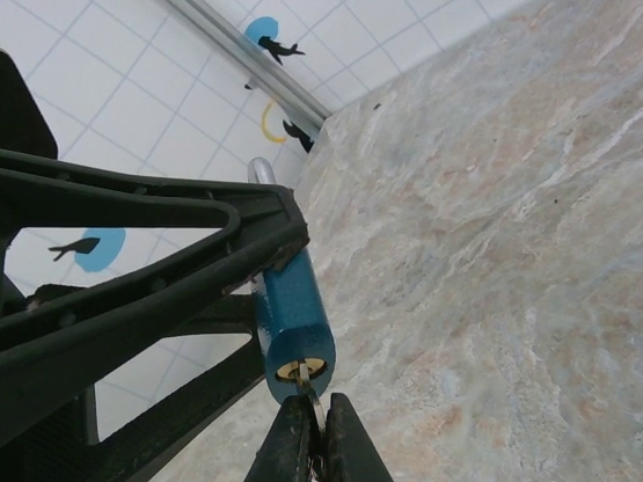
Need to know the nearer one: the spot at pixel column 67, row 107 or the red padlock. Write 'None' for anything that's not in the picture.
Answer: None
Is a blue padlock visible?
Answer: Yes
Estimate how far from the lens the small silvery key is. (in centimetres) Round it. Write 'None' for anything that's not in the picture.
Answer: Approximately 9cm
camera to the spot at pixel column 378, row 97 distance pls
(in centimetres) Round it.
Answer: Approximately 65cm
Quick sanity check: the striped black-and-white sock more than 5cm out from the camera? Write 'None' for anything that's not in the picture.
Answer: None
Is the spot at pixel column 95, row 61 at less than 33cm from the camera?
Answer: No
